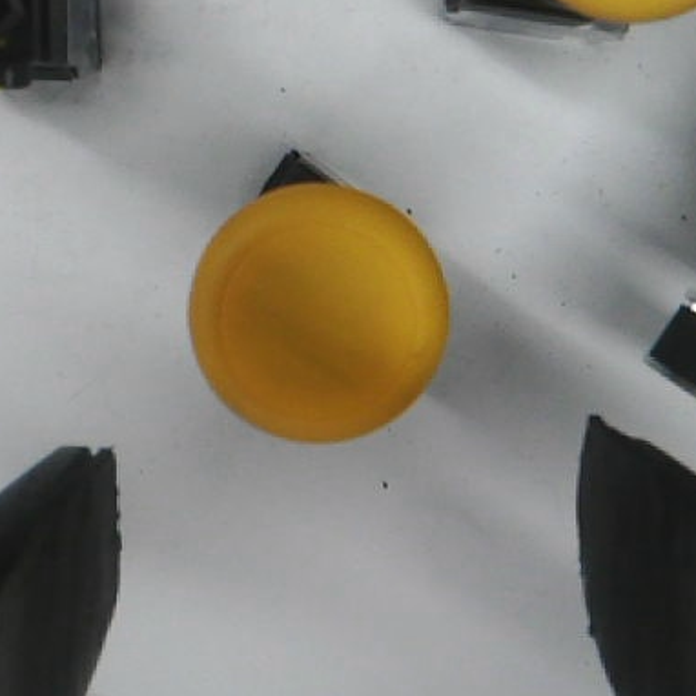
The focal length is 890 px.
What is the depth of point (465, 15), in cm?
17.9
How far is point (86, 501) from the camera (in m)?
0.109
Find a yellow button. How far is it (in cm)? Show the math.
Position in the image: (317, 294)
Edges: (190, 312), (447, 312)
Size in pixels = 447 − 190 = 257 px
Physical size ≈ 3.7 cm
Distance = focal length × physical size / size in pixels = 890 × 3.7 / 257 = 12.8 cm
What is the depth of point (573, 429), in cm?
21.0
